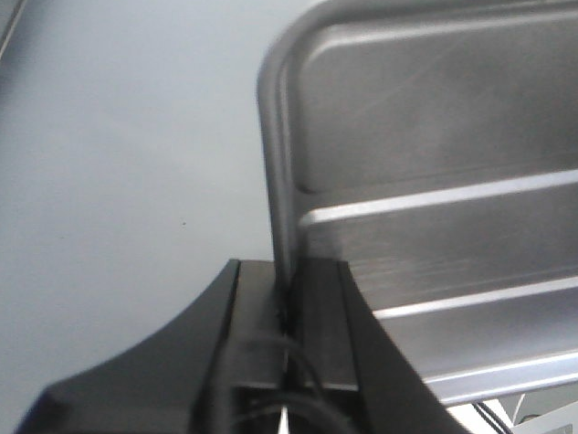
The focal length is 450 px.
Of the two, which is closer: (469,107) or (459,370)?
(469,107)

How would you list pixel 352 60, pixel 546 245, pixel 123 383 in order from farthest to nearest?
pixel 546 245
pixel 352 60
pixel 123 383

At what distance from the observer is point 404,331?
144mm

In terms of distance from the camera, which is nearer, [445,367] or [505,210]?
[505,210]

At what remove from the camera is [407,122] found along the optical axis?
0.349 ft

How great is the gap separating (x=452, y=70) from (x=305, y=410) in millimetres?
76

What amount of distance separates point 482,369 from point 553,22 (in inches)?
4.35

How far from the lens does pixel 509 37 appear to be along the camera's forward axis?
99 mm

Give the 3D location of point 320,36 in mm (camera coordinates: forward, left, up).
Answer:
(92, -7, 37)

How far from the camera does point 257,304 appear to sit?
0.323 feet

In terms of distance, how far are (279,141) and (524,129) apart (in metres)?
0.063

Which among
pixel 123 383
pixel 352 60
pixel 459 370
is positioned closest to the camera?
pixel 123 383

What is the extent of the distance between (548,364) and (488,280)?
64 mm

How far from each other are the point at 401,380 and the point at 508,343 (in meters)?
0.092

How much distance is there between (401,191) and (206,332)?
6.3cm

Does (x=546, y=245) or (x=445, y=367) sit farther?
(x=445, y=367)

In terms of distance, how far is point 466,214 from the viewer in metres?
0.111

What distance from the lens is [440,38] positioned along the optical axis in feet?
0.316

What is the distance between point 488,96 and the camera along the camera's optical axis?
0.349 ft

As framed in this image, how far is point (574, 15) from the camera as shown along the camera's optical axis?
9.5cm

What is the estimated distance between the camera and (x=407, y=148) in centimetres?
11.1

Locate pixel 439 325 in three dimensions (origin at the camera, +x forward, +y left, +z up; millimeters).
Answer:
(137, -44, -32)

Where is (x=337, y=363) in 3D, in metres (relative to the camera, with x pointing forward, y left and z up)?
(0.076, -0.008, -0.024)
